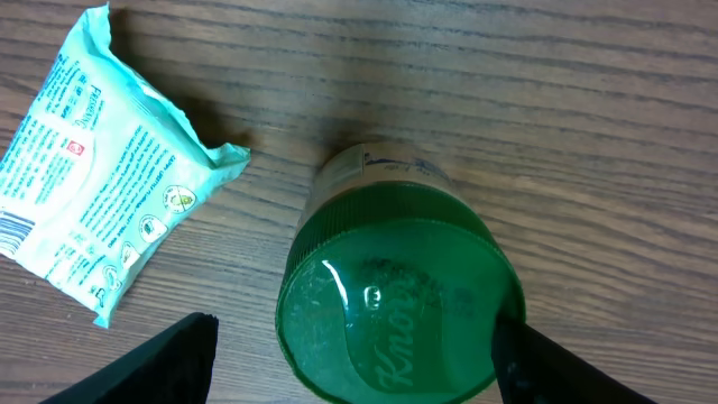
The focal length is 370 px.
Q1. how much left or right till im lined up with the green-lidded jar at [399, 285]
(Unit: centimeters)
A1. right by 1.1 cm

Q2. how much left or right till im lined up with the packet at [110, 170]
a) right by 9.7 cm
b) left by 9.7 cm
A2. b

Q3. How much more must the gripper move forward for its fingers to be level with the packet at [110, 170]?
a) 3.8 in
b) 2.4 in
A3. b

